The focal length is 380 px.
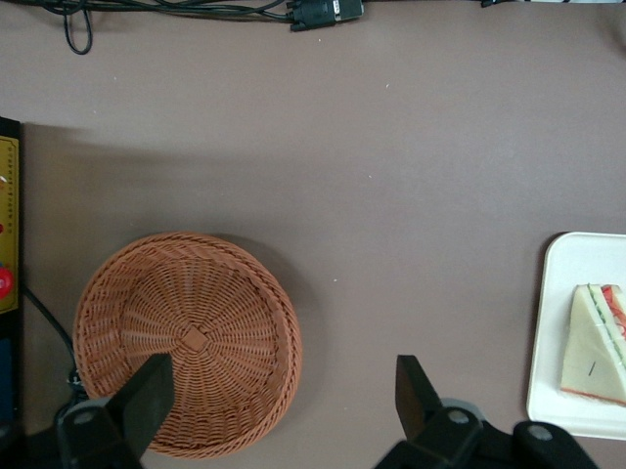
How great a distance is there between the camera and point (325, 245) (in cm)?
49.7

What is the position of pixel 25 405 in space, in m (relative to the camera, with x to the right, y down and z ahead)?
(-0.422, 0.242, 0.550)

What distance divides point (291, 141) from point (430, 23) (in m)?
0.221

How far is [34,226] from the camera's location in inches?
20.51

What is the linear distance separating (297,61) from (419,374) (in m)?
0.443

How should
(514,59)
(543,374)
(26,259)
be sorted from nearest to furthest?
(514,59) < (543,374) < (26,259)

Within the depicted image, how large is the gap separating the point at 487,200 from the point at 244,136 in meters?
0.321

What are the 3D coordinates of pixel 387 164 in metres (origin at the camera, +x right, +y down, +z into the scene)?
(0.091, -0.095, 0.481)

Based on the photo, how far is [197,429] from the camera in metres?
0.503

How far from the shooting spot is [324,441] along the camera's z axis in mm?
525

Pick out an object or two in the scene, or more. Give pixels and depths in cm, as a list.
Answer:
- tray (553, 323): 48.5 cm

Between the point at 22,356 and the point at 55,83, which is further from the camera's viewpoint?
the point at 22,356

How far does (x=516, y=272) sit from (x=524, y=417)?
199mm

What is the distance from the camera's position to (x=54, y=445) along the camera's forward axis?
0.098m

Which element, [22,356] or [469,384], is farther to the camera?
[22,356]

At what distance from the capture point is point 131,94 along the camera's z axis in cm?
49.4

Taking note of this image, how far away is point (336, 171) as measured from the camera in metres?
0.486

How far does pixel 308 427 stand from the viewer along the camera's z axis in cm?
52.4
